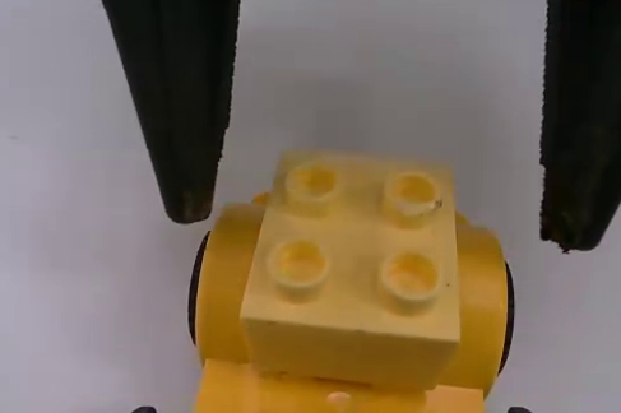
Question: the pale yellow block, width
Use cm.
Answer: I'd say 3.2 centimetres.

